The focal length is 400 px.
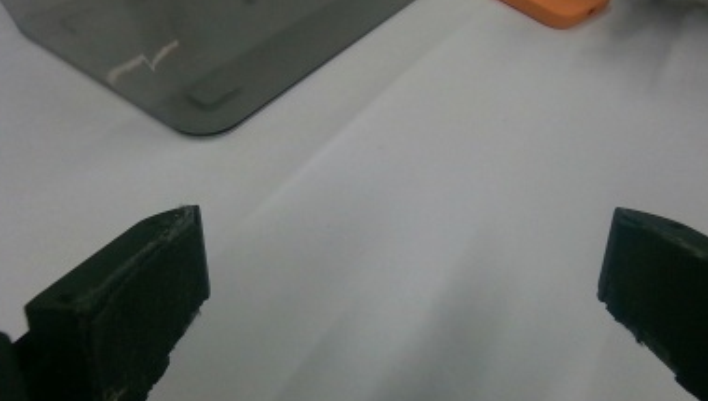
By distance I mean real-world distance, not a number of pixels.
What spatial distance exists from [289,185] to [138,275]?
0.114 metres

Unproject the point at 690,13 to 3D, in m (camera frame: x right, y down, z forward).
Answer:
(0.264, -0.146, 0.304)

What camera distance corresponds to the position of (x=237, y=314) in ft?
0.461

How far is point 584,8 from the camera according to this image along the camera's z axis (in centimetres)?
27.6

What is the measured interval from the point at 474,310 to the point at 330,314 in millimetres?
52

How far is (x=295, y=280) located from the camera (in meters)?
0.150

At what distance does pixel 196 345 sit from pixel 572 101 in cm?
22.5

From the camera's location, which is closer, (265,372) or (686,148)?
(265,372)

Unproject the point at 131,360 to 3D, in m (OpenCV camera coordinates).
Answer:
(-0.034, 0.025, 0.063)

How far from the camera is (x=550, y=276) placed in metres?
0.156

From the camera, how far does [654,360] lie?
0.138 meters

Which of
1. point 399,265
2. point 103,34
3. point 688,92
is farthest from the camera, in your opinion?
point 688,92

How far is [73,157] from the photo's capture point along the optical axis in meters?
0.179

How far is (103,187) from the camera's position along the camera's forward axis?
17.0 centimetres

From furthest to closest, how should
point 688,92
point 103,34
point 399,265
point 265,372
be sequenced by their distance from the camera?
point 688,92, point 103,34, point 399,265, point 265,372

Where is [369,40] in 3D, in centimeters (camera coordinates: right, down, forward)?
(1.0, -10.1, 25.1)

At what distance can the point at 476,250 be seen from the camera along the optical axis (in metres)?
0.162

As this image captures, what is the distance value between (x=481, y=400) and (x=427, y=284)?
0.042 metres

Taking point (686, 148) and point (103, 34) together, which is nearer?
point (103, 34)

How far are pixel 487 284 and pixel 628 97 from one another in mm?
166

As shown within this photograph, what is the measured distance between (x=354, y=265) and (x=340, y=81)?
0.376 feet

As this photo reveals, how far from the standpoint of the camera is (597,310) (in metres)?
0.148

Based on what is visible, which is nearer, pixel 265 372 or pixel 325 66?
pixel 265 372
